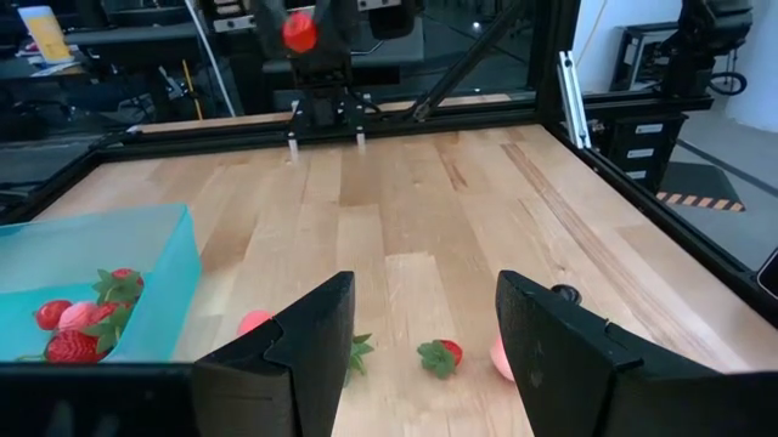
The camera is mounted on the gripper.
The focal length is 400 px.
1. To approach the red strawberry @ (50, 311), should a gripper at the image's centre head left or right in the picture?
left
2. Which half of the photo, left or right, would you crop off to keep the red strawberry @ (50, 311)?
right
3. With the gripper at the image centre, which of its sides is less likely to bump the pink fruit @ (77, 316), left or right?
right
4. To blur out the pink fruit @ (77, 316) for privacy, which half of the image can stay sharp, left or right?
right
